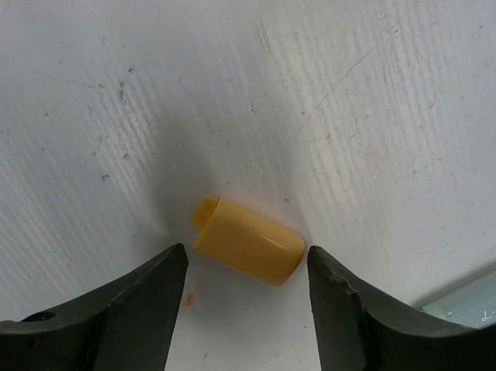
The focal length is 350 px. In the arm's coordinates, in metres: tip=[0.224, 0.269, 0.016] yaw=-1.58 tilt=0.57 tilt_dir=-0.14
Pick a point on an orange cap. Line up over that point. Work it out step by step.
Orange cap: at (237, 237)
Where the gripper would land: (246, 252)
Error right in the image ≈ -0.004 m
Error up in the image ≈ 0.011 m
Image right, in the arm's axes = (cos(yaw), sin(yaw)) = (cos(-1.58), sin(-1.58)) = (-0.009, -1.000)
Image up, in the arm's axes = (-sin(yaw), cos(yaw)) = (1.000, -0.009)
Move = error right × image right + error up × image up = -0.004 × (-0.009, -1.000) + 0.011 × (1.000, -0.009) = (0.011, 0.004) m
Goal = tip + move = (0.224, 0.269) + (0.011, 0.004) = (0.235, 0.273) m
Distance to move = √(0.011² + 0.004²) = 0.012 m
Lined up already (within 0.02 m)? 0.012 < 0.02, so yes
